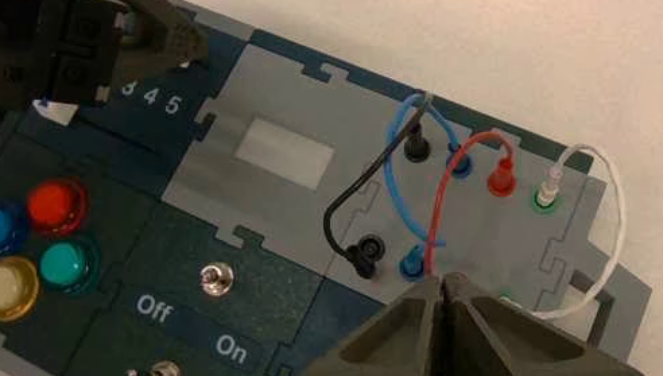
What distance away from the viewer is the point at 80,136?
1.109ft

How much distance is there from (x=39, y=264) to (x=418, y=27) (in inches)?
11.06

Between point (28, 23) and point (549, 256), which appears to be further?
point (549, 256)

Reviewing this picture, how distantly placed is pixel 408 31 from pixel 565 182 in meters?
0.187

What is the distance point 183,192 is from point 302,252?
7.3 cm

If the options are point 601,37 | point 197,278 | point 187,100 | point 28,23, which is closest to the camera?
point 28,23

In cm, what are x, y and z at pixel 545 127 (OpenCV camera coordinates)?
(14.5, -4.1, 37.2)

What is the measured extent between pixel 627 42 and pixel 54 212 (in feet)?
1.219

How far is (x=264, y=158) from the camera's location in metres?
0.313

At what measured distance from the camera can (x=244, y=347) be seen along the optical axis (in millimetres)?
287

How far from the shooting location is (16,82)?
19.3 centimetres

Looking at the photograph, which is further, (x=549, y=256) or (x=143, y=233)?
(x=143, y=233)

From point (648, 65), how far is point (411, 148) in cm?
20.5

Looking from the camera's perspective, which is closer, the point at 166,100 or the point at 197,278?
the point at 197,278

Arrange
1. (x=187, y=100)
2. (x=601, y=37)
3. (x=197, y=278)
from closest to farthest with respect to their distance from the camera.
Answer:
(x=197, y=278)
(x=187, y=100)
(x=601, y=37)

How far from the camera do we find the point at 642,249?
0.337 meters

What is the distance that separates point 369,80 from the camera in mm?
312

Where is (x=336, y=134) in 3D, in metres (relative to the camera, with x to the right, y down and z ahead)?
(0.004, -0.029, 0.308)

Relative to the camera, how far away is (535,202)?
274mm

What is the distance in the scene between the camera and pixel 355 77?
31.5cm

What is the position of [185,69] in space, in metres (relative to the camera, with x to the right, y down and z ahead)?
(-0.080, -0.066, 0.335)

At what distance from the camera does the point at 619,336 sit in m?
0.251

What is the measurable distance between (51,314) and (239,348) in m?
0.101
